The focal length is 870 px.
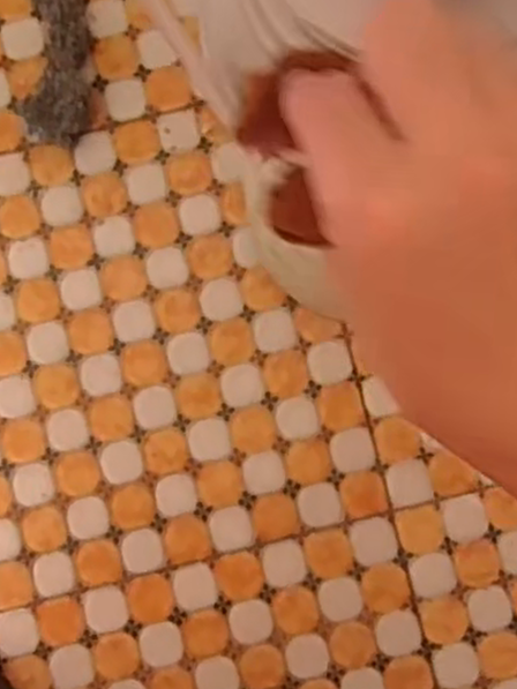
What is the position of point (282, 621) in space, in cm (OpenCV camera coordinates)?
(1.6, 18.0, 56.1)

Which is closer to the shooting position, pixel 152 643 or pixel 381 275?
pixel 381 275

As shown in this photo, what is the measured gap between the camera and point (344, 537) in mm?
564

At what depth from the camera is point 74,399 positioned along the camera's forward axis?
58.7cm

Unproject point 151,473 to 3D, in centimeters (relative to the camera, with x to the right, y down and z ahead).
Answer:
(-7.0, 8.6, 57.7)

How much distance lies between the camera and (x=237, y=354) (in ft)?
1.90

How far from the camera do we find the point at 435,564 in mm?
555

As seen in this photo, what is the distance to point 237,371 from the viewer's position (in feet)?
1.90

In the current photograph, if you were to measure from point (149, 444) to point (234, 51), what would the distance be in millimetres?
337

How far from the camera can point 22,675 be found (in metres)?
0.57

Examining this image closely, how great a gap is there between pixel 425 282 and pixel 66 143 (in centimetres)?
43.3

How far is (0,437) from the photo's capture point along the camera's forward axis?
586 mm

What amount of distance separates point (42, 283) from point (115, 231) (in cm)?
6.1

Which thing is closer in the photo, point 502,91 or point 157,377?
point 502,91

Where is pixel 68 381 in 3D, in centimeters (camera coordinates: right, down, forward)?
(-12.7, 2.5, 58.8)

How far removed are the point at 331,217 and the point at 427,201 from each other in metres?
0.03

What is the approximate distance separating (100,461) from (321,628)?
0.596ft

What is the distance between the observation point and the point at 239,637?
1.847 ft

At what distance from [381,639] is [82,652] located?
0.20 metres

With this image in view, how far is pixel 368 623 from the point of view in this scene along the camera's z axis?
0.56 metres
